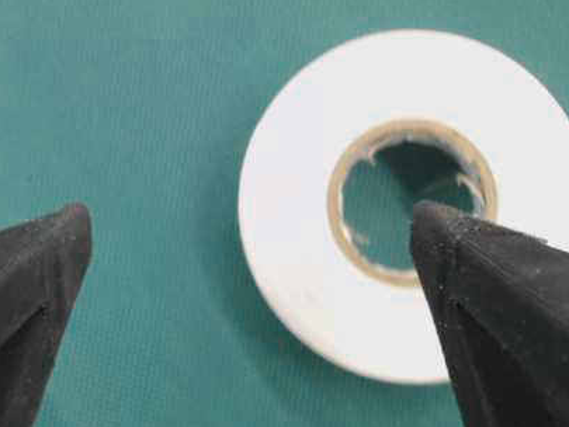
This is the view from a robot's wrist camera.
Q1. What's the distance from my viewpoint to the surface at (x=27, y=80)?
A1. It's 224 mm away.

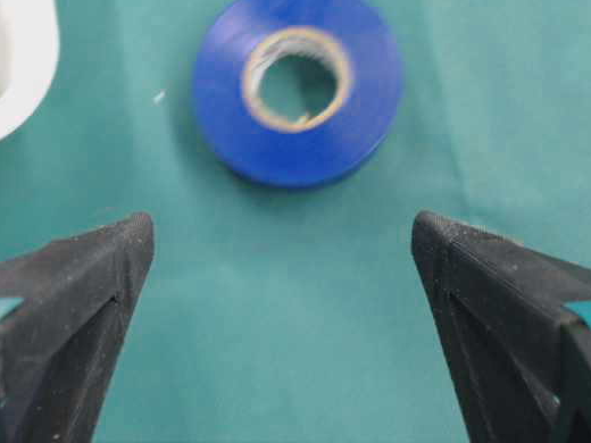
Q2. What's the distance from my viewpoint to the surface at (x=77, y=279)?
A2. It's 122 mm away.

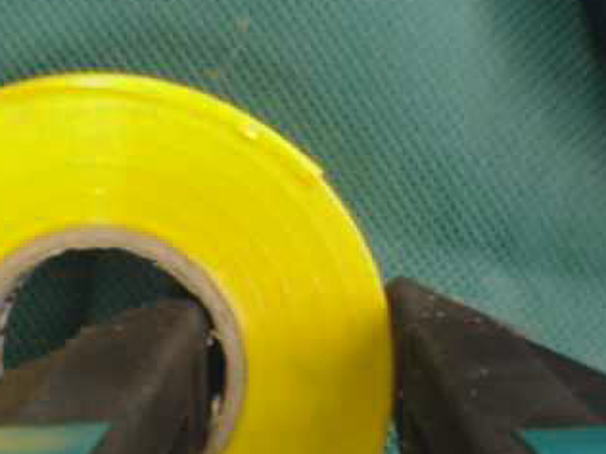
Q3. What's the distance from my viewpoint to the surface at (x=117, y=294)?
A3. It's 165 mm away.

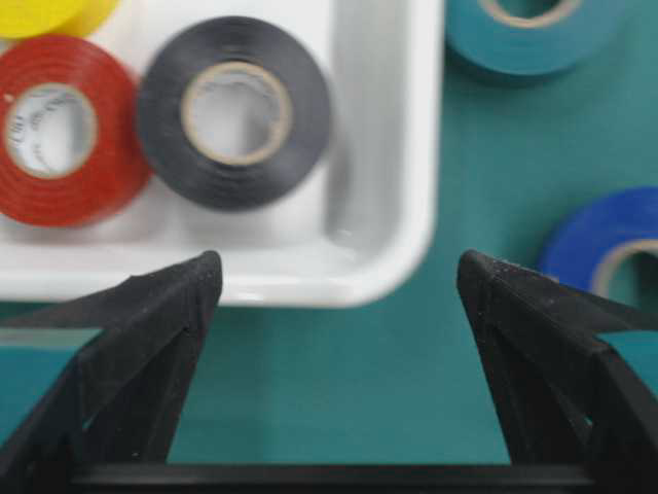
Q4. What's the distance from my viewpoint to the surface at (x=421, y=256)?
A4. It's 251 mm away.

